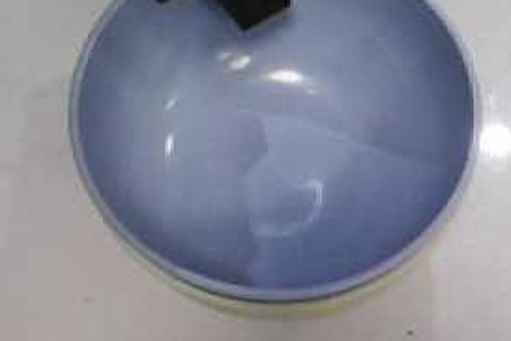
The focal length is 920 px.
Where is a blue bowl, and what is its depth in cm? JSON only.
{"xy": [276, 160], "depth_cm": 36.1}
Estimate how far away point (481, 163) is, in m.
0.38
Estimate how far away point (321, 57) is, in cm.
35.8
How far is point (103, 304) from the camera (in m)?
0.35
